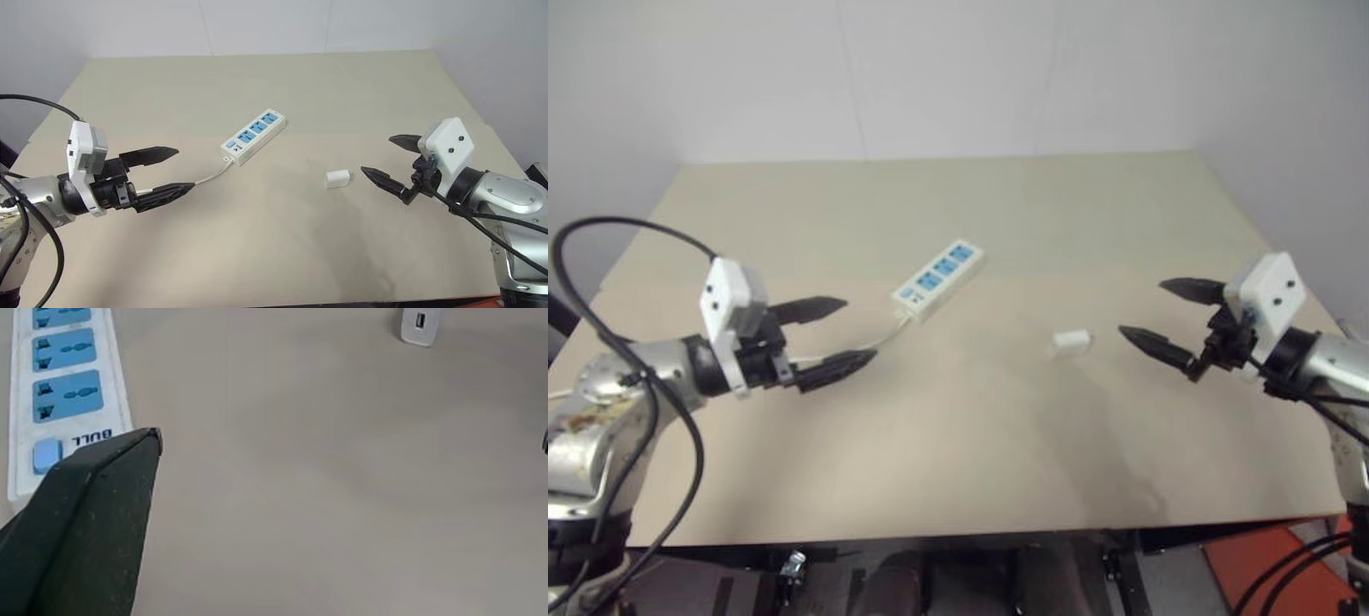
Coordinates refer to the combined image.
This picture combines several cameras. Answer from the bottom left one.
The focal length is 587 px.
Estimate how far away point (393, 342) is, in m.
0.365
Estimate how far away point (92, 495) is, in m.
0.073
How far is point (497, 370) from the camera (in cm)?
34.5
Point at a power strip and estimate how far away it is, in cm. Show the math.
Position in the image: (70, 385)
Endpoints: (11, 395), (127, 398)
Apparent size = √((127 - 11)² + (398 - 395)²) = 116 px
Physical size ≈ 5.6 cm
Depth = focal length · physical size / apparent size = 587 · 5.6 / 116 = 28.3 cm
